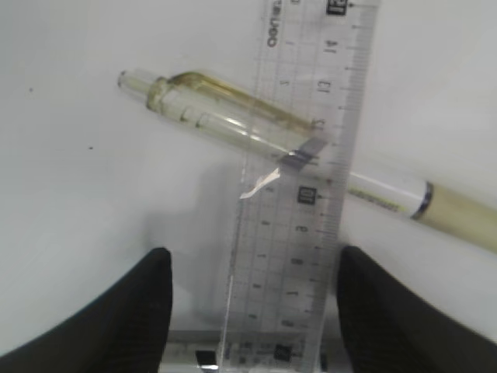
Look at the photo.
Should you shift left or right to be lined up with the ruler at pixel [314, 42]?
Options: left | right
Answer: right
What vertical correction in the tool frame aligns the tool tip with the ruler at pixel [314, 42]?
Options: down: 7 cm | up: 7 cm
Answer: up: 7 cm
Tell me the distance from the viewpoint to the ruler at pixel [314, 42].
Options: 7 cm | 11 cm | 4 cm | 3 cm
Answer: 11 cm
